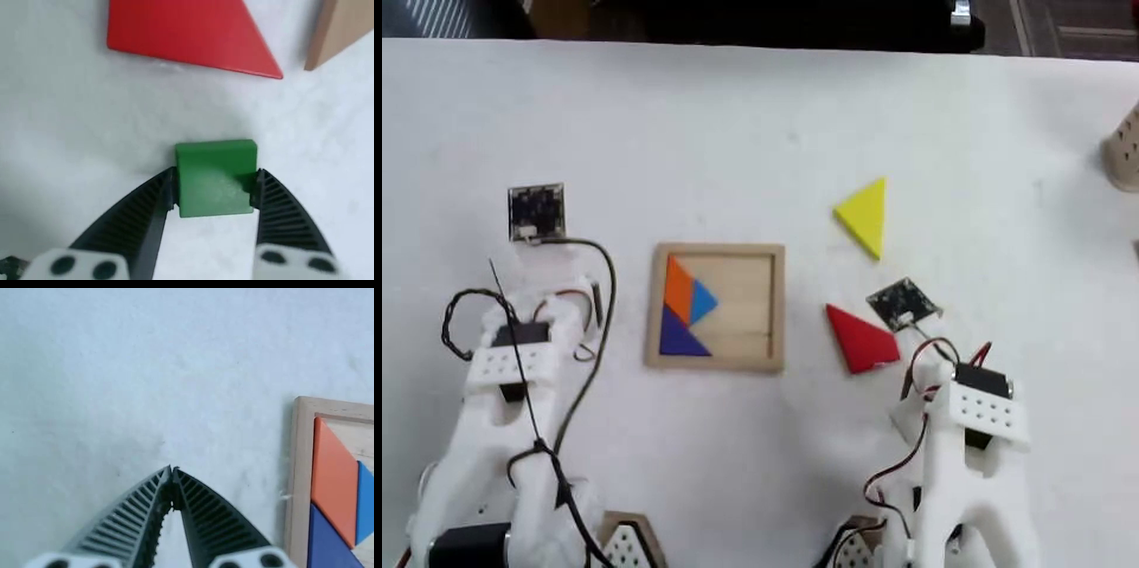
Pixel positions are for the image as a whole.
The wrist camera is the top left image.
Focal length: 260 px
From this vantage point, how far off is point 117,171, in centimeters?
11.8 cm
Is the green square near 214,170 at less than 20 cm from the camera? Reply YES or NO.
YES
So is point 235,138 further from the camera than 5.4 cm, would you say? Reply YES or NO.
YES
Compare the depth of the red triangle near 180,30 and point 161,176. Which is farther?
point 161,176
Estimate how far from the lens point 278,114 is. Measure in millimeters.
113 mm
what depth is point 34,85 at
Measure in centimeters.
10.4 cm
